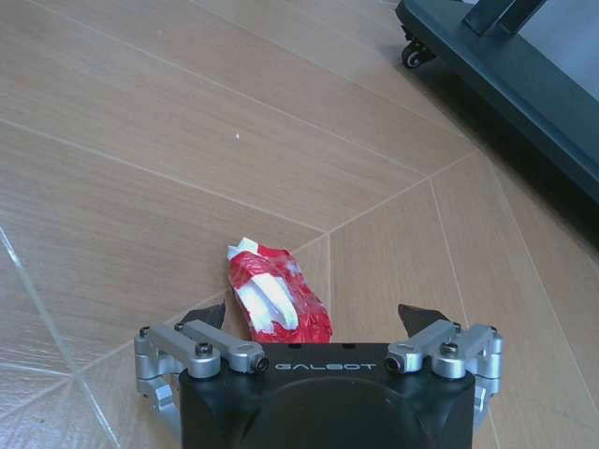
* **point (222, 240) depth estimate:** 246 mm
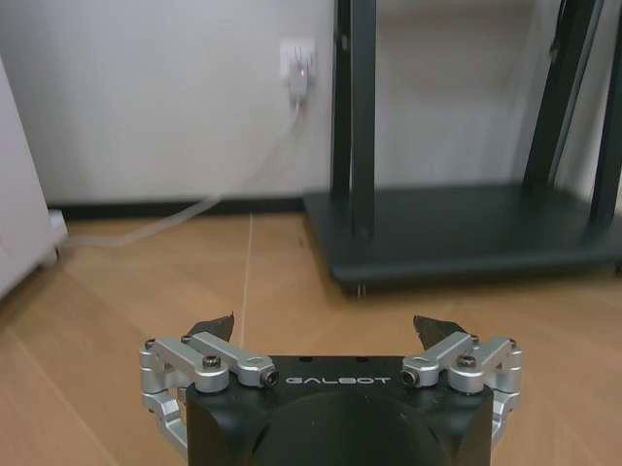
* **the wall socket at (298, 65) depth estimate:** 878 mm
